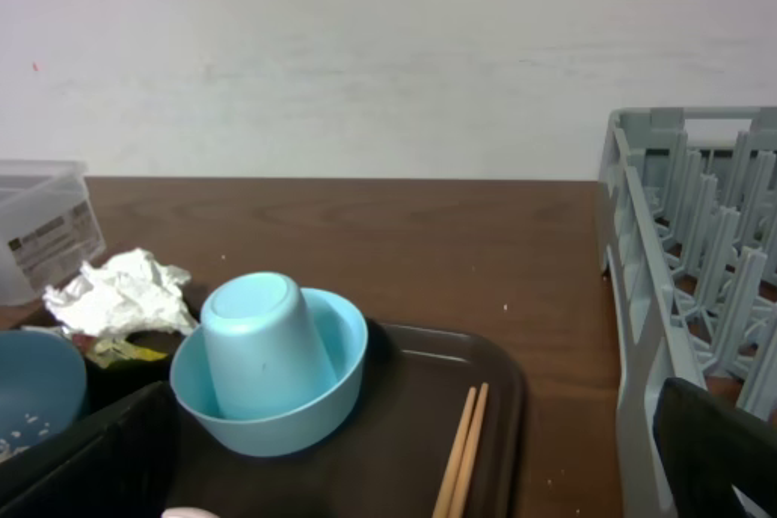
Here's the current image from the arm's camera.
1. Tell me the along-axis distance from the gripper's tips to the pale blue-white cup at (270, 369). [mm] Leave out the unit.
142
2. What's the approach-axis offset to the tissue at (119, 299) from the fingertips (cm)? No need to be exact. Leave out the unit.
26
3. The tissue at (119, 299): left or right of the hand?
left
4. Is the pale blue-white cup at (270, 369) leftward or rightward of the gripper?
left
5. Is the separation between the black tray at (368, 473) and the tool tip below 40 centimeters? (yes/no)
yes
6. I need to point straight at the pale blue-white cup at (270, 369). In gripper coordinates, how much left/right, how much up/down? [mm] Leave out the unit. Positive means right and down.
(-75, 102)
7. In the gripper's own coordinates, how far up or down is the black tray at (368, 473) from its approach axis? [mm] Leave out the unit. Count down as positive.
159
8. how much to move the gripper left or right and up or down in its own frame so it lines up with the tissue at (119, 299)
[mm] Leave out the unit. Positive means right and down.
(-230, 131)
